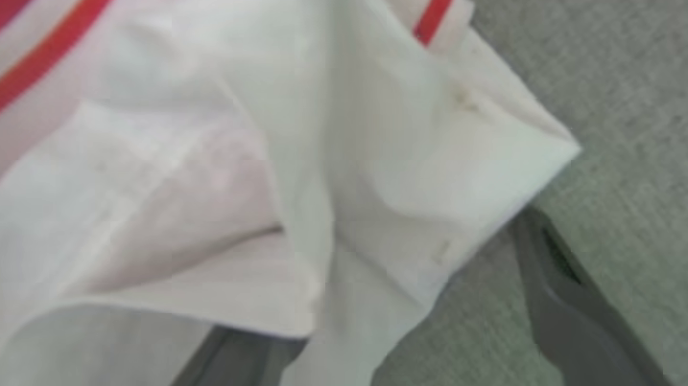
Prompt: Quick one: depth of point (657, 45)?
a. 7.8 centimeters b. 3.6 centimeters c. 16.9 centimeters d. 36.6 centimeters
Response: a

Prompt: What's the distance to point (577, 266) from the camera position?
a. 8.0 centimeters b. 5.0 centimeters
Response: a

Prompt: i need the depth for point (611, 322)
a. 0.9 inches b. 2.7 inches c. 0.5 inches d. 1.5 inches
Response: b

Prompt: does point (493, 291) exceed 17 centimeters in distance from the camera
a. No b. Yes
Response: a

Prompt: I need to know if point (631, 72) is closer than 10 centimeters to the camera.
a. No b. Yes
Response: b

